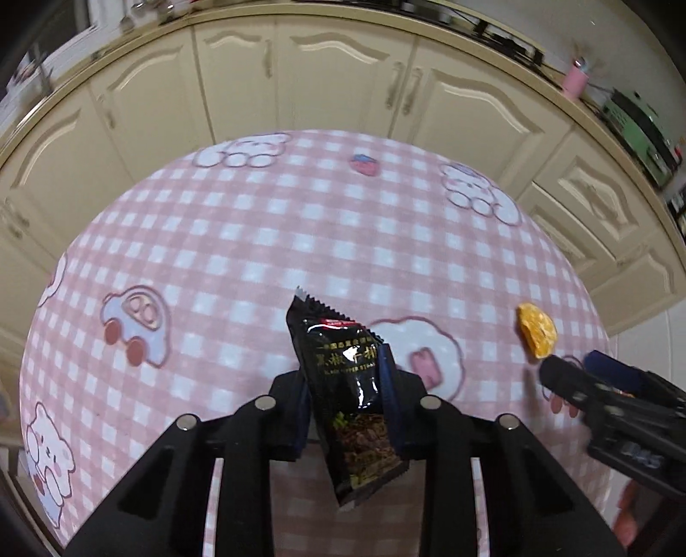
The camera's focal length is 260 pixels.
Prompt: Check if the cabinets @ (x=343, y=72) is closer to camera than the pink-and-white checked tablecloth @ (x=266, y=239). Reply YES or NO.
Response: NO

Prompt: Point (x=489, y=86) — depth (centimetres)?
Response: about 39.5 centimetres

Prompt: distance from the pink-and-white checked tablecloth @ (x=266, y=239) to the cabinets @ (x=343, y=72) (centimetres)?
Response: about 66.3 centimetres

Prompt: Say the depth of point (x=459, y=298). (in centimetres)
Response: about 15.1 centimetres

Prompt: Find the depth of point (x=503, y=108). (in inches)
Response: about 16.6 inches

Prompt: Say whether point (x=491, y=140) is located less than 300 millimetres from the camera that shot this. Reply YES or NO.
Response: NO

